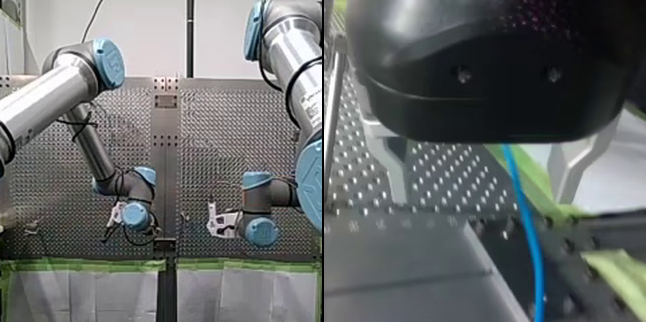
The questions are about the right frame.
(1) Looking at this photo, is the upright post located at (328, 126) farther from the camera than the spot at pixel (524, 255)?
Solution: No.
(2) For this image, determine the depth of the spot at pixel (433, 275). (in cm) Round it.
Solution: 27 cm.
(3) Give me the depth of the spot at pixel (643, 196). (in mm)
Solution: 485 mm.
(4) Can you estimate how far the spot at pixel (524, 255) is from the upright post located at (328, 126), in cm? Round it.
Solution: 17 cm.
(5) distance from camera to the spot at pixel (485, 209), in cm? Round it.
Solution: 35 cm.
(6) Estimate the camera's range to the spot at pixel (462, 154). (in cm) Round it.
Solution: 43 cm.
